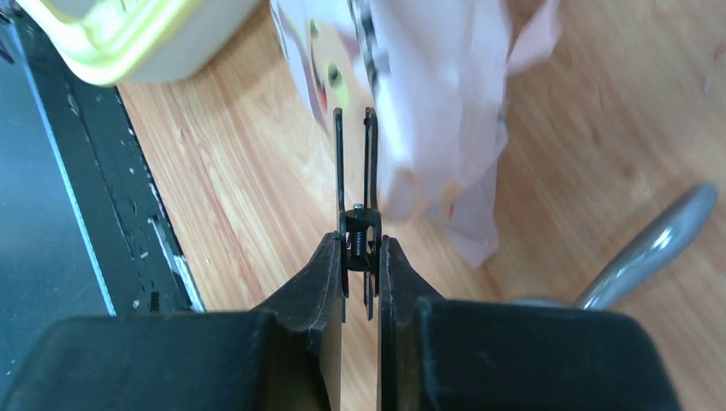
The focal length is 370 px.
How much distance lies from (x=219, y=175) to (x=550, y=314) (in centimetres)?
36.5

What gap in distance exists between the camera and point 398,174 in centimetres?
12.4

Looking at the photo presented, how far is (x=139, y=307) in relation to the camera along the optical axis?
1.291 ft

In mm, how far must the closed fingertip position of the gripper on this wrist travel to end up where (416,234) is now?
146

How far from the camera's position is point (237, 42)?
0.356 m

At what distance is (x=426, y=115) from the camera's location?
13.1 cm

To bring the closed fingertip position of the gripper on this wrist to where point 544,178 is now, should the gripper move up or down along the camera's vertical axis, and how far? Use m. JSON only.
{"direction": "up", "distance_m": 0.035}

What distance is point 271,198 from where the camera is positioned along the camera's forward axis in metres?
0.338

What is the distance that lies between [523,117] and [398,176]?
0.578ft

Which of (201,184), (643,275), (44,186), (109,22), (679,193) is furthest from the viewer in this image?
(44,186)

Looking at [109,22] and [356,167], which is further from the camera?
[109,22]

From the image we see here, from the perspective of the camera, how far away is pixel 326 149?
318 mm

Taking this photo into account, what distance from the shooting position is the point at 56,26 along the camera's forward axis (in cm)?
29.3

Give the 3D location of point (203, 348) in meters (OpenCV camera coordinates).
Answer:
(-0.014, 0.013, 0.032)

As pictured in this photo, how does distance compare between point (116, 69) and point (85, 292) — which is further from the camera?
point (85, 292)

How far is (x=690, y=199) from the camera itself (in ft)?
0.616

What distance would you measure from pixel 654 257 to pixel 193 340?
231 mm

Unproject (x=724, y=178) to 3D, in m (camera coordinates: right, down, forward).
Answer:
(0.216, -0.015, 0.216)

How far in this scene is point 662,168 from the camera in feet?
0.746

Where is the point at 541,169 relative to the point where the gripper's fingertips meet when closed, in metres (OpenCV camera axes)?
(0.132, -0.041, 0.104)

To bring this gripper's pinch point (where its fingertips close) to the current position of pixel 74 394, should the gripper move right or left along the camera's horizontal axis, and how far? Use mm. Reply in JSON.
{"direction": "left", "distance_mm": 17}

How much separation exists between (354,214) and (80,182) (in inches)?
17.70

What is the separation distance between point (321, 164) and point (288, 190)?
39mm

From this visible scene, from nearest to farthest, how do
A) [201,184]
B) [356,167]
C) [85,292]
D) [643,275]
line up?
[356,167] < [643,275] < [201,184] < [85,292]

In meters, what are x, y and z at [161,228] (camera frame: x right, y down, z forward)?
(-0.213, 0.026, 0.392)

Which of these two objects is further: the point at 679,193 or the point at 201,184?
the point at 201,184

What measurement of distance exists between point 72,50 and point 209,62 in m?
0.112
